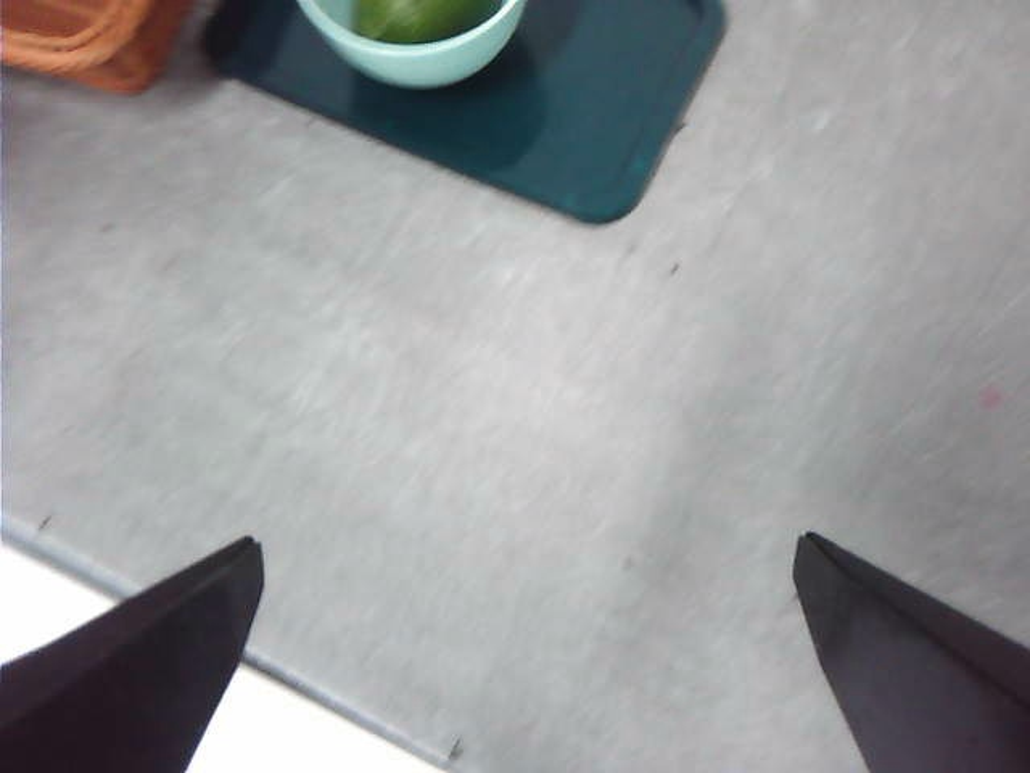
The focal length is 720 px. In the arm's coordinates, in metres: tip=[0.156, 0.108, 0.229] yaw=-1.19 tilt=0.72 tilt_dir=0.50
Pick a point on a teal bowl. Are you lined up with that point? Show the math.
Teal bowl: at (412, 65)
Where the gripper would land, going straight down: (575, 613)
Offset right in the picture ≈ -0.073 m
Offset up in the picture ≈ 0.249 m
Picture right, in the arm's axes = (cos(yaw), sin(yaw)) = (cos(-1.19), sin(-1.19)) = (0.372, -0.928)
Picture up, in the arm's axes = (-sin(yaw), cos(yaw)) = (0.928, 0.372)
Move = offset right × picture right + offset up × picture up = -0.073 × (0.372, -0.928) + 0.249 × (0.928, 0.372) = (0.204, 0.160) m
Goal = tip + move = (0.156, 0.108) + (0.204, 0.160) = (0.360, 0.268) m
Distance to move = √(0.204² + 0.160²) = 0.259 m
Lined up (within 0.02 m)? 0.259 ≥ 0.02, so no
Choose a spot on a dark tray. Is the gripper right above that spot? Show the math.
Dark tray: at (564, 124)
Where the gripper would land, going straight down: (575, 613)
Offset right in the picture ≈ -0.002 m
Offset up in the picture ≈ 0.253 m
Picture right, in the arm's axes = (cos(yaw), sin(yaw)) = (cos(-1.19), sin(-1.19)) = (0.372, -0.928)
Picture up, in the arm's axes = (-sin(yaw), cos(yaw)) = (0.928, 0.372)
Move = offset right × picture right + offset up × picture up = -0.002 × (0.372, -0.928) + 0.253 × (0.928, 0.372) = (0.234, 0.096) m
Goal = tip + move = (0.156, 0.108) + (0.234, 0.096) = (0.390, 0.204) m
Distance to move = √(0.234² + 0.096²) = 0.253 m
Lined up (within 0.02 m)? 0.253 ≥ 0.02, so no
